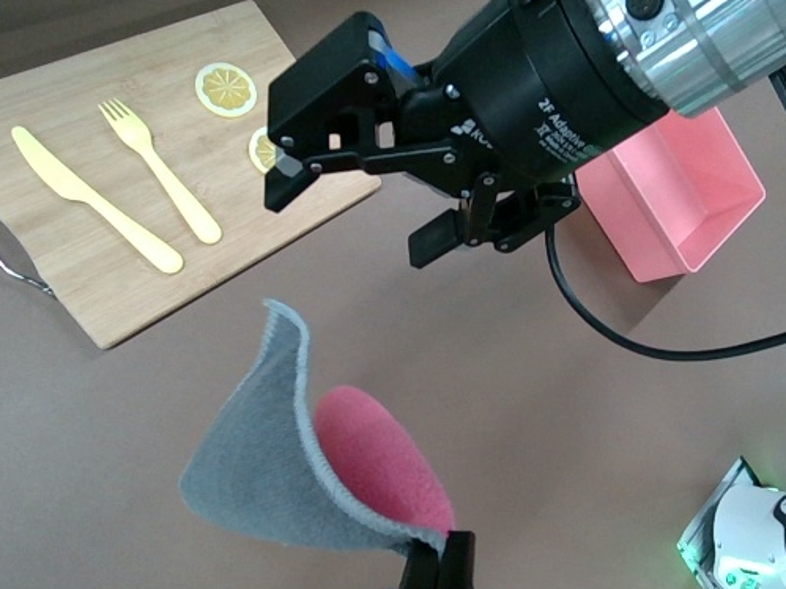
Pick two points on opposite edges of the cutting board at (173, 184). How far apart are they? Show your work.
True size ~ 24.3 cm
Endpoints: (95, 51), (228, 277)
Size in the image = sqrt((228 - 95)**2 + (277 - 51)**2) = 262 px
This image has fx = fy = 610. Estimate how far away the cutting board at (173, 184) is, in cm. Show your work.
Depth = focal length * true size / size in the image = 610 * 24.3 / 262 = 56.6 cm
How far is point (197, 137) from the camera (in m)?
0.598
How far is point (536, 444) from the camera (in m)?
0.754
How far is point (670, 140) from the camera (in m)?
0.961
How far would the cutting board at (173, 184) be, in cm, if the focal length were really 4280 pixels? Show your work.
Depth = focal length * true size / size in the image = 4280 * 24.3 / 262 = 397.0 cm
